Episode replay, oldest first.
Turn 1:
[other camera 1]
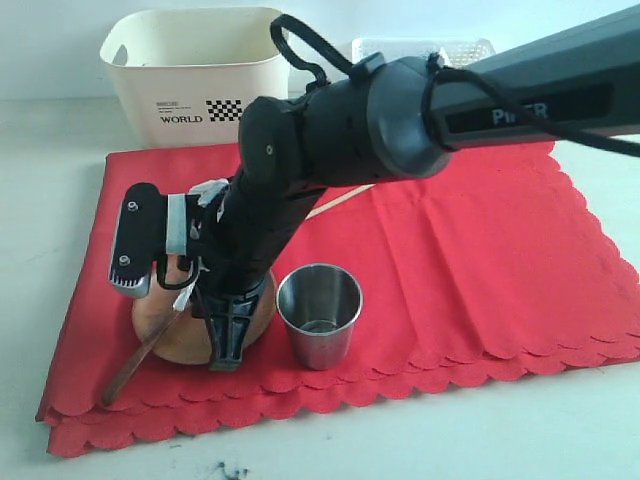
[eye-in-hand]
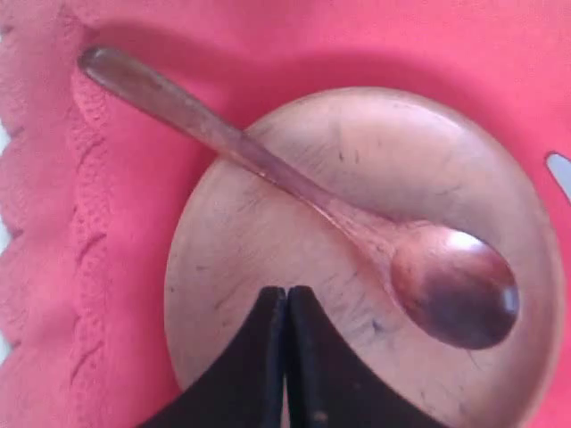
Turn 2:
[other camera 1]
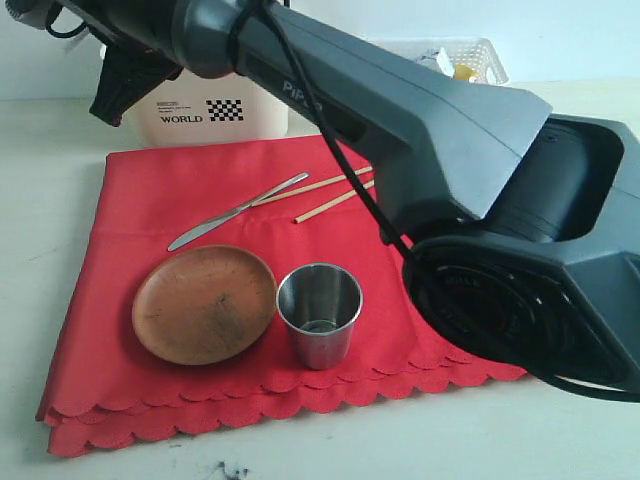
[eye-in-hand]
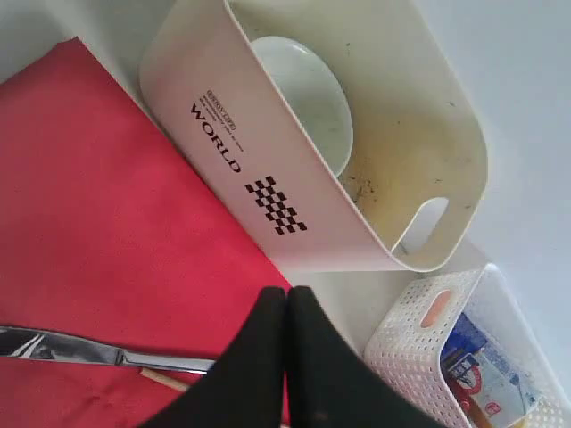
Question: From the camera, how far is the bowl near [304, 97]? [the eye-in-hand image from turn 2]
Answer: about 40.6 centimetres

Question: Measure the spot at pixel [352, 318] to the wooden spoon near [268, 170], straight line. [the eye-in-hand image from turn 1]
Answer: about 6.5 centimetres

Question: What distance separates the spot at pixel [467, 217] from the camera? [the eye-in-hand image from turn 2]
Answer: about 32.2 centimetres

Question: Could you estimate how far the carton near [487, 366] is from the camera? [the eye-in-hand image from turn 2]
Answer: about 43.0 centimetres

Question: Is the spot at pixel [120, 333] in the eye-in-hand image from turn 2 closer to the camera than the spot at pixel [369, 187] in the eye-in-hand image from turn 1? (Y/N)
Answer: N

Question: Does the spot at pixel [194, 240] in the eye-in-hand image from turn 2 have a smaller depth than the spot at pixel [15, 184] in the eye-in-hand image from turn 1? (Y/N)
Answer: N

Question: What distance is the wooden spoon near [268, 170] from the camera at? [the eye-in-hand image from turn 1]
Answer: about 16.5 centimetres

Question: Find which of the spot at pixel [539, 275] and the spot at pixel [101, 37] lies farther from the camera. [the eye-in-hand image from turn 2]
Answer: the spot at pixel [539, 275]

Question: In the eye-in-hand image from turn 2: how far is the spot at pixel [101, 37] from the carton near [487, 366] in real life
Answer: about 44.8 centimetres

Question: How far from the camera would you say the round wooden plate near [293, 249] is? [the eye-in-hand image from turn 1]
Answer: about 16.8 centimetres

